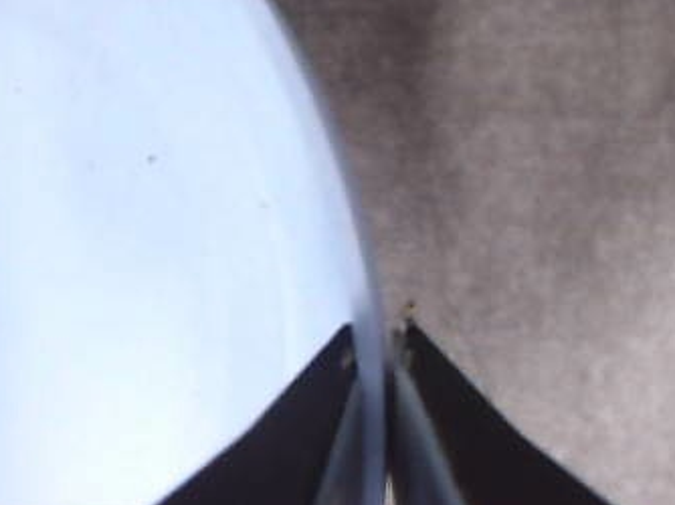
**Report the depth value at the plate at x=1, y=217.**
Looks like 7.1 in.

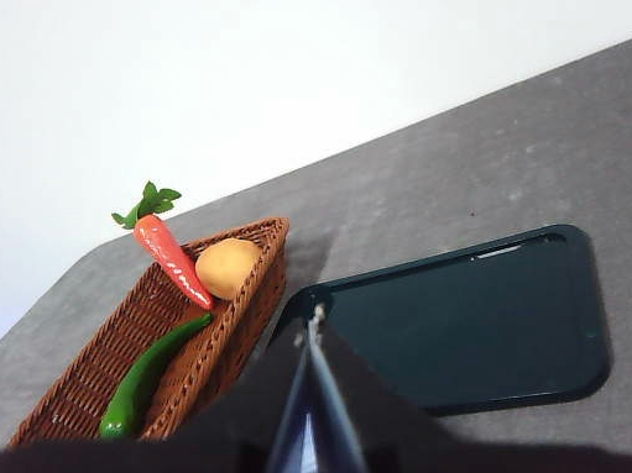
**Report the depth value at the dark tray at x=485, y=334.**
Looks like 15.2 in.

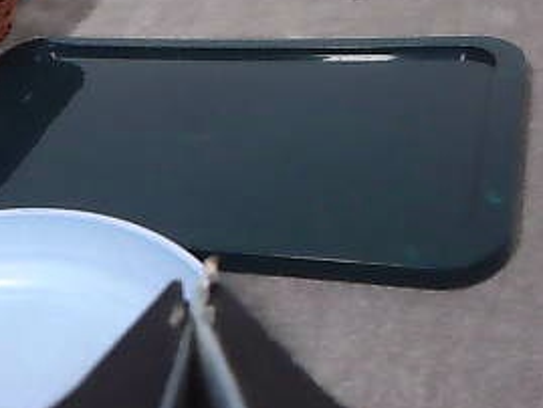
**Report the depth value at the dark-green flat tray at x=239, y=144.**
Looks like 15.3 in.

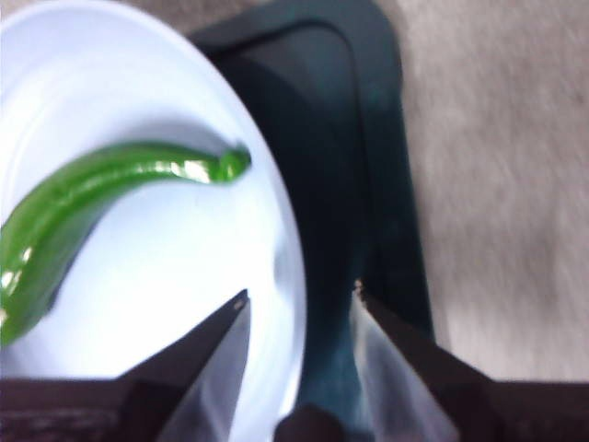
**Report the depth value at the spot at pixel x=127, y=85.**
Looks like 6.2 in.

